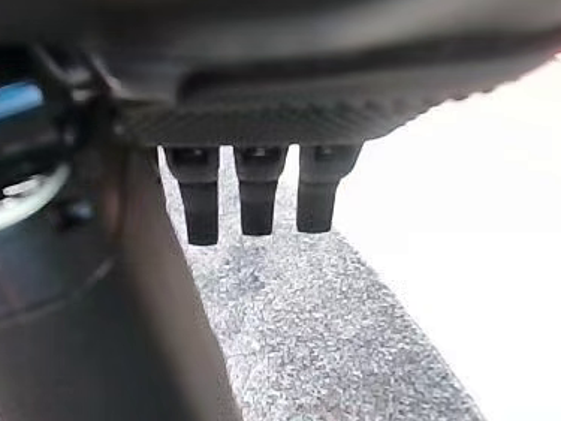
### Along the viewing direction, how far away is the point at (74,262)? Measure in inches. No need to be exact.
2in.

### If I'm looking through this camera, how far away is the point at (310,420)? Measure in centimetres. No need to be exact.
The depth is 47cm.

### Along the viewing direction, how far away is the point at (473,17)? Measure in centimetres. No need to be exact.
Somewhere near 6cm.

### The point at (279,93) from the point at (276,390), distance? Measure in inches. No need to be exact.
Roughly 19in in a straight line.

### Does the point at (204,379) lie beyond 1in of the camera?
yes

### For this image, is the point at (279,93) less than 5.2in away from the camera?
yes

